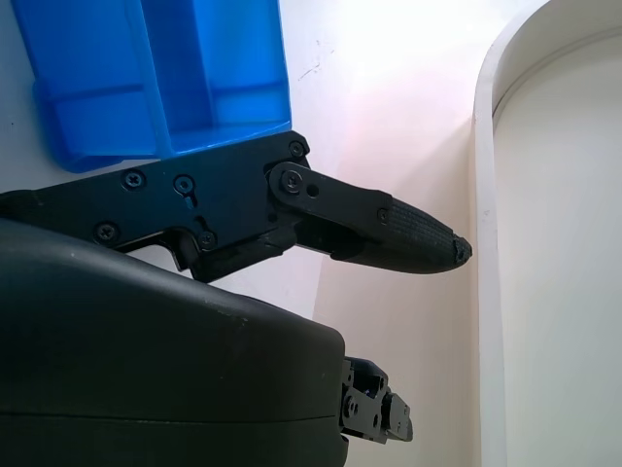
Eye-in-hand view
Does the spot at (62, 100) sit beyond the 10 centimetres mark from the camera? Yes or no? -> yes
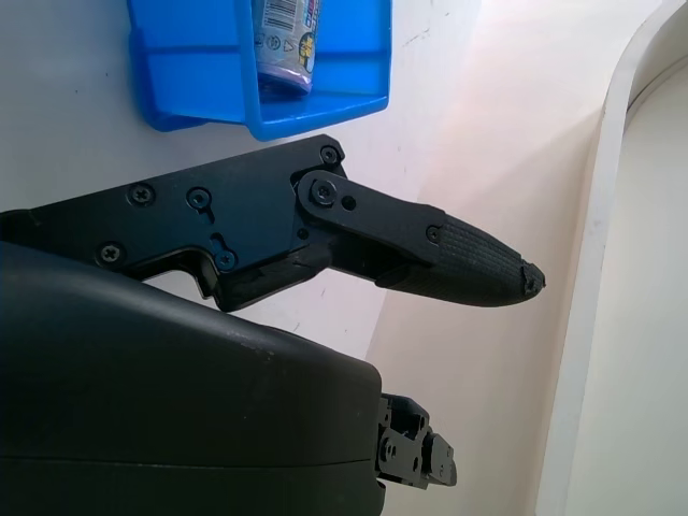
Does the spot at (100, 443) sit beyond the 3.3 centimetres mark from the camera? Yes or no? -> yes
